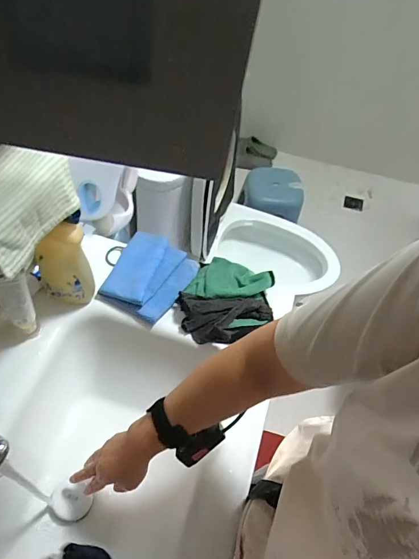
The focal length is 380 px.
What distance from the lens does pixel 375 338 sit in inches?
11.74

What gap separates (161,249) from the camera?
2.318ft

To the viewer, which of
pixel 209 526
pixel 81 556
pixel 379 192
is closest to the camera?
pixel 81 556

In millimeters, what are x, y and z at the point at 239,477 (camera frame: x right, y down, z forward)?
(44, 301, 543)

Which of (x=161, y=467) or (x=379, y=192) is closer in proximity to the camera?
(x=161, y=467)

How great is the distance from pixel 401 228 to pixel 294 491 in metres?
1.853

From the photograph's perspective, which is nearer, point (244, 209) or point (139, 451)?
point (139, 451)

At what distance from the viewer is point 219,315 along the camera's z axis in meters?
0.632

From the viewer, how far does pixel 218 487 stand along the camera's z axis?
0.542m

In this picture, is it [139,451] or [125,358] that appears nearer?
[139,451]

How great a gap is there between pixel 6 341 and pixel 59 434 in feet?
0.617

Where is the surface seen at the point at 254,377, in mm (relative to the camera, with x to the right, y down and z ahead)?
(42, 103, 389)

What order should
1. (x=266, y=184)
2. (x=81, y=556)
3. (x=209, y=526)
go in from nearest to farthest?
(x=81, y=556) < (x=209, y=526) < (x=266, y=184)

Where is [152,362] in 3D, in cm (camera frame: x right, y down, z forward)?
(-10.1, 14.5, 63.1)

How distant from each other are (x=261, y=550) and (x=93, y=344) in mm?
394

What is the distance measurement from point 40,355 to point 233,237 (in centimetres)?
88.4

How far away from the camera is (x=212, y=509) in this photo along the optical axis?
52.6 centimetres

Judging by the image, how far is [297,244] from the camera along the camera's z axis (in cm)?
138.0

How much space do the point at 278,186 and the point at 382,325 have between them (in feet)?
4.513

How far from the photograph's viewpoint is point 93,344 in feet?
2.011

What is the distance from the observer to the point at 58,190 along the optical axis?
0.465 metres

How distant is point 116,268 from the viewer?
0.687 metres

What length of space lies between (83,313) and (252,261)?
2.821 ft
